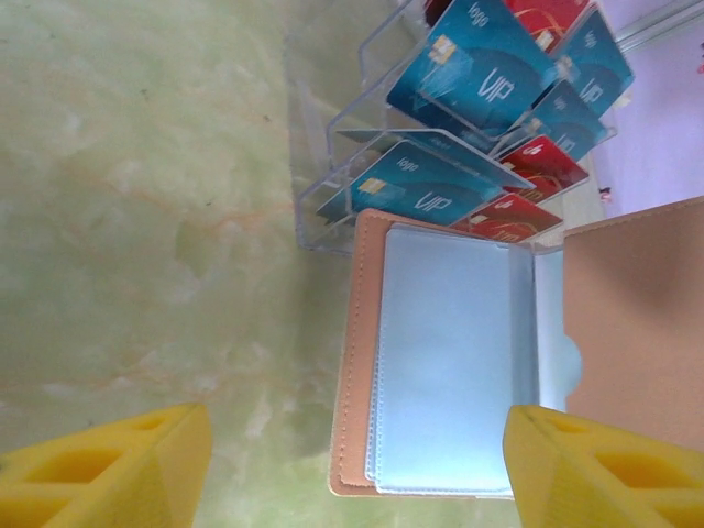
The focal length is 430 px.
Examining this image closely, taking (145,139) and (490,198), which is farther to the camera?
(490,198)

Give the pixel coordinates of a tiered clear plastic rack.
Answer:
[314,165]

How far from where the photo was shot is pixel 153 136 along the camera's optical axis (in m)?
0.149

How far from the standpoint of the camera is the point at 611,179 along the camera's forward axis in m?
0.717

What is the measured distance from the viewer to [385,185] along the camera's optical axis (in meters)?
0.188

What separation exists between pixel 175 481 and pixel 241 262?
0.097m

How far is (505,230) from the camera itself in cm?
28.1

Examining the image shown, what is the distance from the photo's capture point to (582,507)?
0.061 metres

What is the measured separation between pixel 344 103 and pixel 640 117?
68.2 cm

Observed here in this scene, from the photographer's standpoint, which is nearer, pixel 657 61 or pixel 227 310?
pixel 227 310

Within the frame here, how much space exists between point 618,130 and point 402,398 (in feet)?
2.507

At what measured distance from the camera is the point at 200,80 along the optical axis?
16.9cm

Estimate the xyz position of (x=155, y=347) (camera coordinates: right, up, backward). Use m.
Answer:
(-0.061, -0.026, -0.134)

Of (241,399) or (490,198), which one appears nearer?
(241,399)

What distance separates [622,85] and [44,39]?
29.8cm

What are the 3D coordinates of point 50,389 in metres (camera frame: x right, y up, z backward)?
(-0.079, -0.033, -0.112)

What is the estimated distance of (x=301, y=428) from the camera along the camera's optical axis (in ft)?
0.546

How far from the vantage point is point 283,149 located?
0.193m
